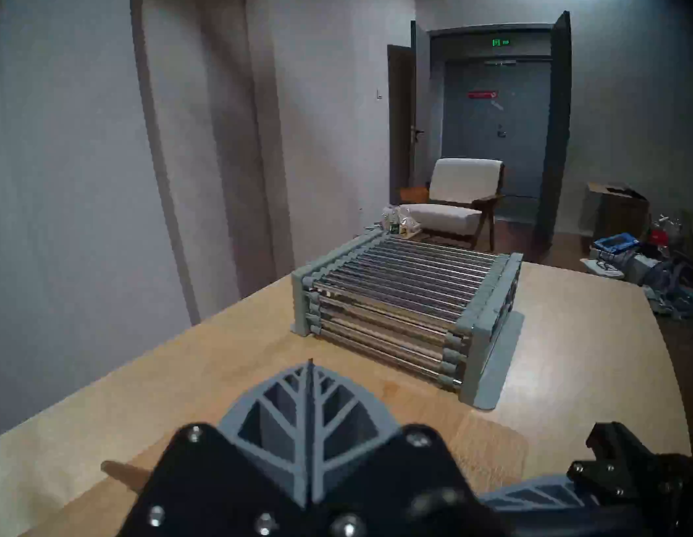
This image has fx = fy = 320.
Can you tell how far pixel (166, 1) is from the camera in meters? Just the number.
1.22
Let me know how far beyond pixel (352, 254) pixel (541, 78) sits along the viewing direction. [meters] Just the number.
4.05
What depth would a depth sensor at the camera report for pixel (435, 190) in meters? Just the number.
2.96
